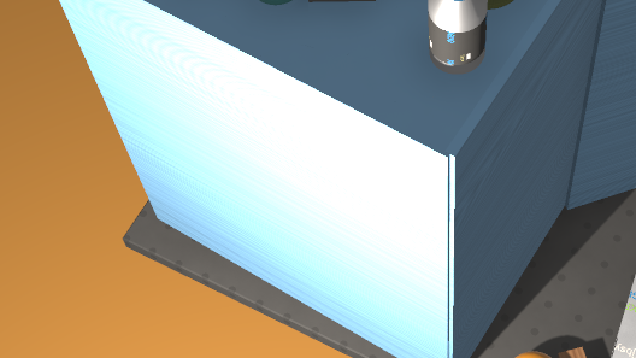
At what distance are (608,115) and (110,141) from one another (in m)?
1.316

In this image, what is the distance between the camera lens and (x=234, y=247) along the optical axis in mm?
1630

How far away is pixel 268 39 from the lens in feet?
3.725

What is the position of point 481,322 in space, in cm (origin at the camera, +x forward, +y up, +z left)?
(154.5, -17.5, -19.9)

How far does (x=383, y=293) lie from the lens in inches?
56.52

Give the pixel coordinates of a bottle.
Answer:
(457,19)

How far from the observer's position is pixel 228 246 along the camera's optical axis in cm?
164.1

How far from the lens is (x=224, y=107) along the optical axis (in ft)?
4.146

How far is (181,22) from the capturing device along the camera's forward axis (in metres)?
1.158

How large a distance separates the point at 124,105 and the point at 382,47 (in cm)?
41.7

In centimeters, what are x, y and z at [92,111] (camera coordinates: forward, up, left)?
(259.3, 13.7, 46.0)

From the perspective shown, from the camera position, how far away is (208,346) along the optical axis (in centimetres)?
232.8

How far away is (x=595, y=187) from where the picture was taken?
1.641 m
